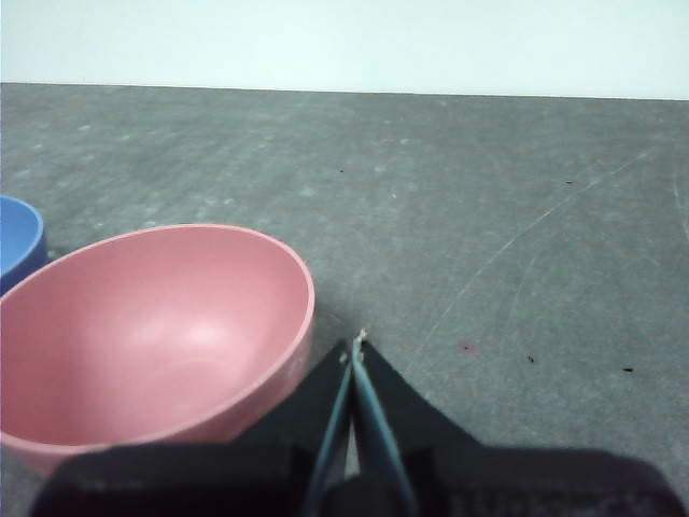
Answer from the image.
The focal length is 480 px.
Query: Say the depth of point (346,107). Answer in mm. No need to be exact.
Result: The distance from the camera to point (346,107) is 693 mm.
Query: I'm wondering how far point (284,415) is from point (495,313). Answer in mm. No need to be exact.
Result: A string stretched from point (495,313) to point (284,415) would measure 255 mm.
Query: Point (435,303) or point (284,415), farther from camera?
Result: Of the two, point (435,303) and point (284,415), the farther is point (435,303).
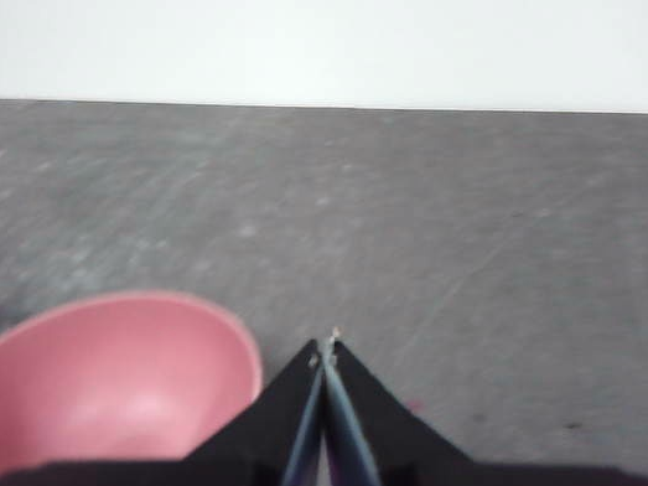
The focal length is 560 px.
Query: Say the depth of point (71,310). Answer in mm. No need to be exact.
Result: The distance from the camera to point (71,310) is 311 mm.
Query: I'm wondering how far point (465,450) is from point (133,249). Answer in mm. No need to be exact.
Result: A string stretched from point (133,249) to point (465,450) would measure 323 mm.
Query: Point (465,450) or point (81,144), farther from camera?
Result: Of the two, point (465,450) and point (81,144), the farther is point (81,144).
